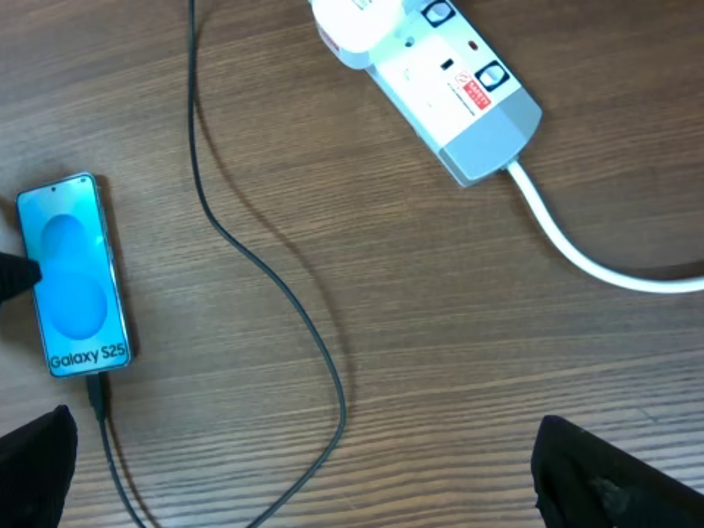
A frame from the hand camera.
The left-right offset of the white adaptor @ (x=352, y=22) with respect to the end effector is 2.7 cm right.
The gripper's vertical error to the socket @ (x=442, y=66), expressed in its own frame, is 5.9 cm up.
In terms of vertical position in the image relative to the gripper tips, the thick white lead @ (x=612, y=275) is further up.
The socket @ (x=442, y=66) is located 27.5 cm from the end effector's fingertips.
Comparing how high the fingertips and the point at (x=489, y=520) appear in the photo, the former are higher.
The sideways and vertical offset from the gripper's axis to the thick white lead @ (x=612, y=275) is 19.1 cm right and 5.9 cm down.
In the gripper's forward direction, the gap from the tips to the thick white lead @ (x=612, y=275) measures 19.6 cm.
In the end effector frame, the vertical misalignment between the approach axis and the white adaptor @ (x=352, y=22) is 8.4 cm up.
